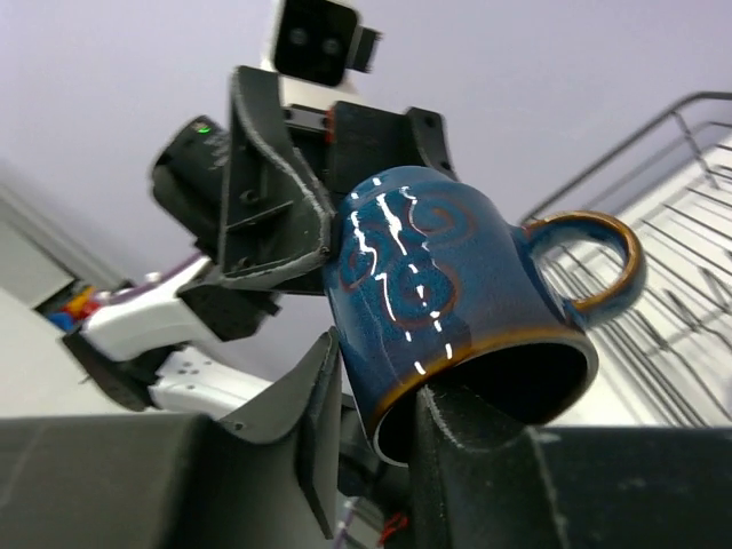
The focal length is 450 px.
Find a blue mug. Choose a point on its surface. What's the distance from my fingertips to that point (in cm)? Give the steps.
Where the fingertips would meet: pixel (370, 335), depth ≈ 14.9 cm
Blue mug: pixel (438, 291), depth ≈ 11.2 cm
Forward = object depth - fingertip depth = 11.2 - 14.9 = -3.7 cm
Right of the fingertips ≈ 1.7 cm
Down from the fingertips ≈ -1.6 cm
Total distance = √(forward² + right² + down²) = √((-3.7)² + 1.7² + (-1.6)²) = 4.4 cm
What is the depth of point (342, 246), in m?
0.137
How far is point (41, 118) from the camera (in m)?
0.629
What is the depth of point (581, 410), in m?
0.449
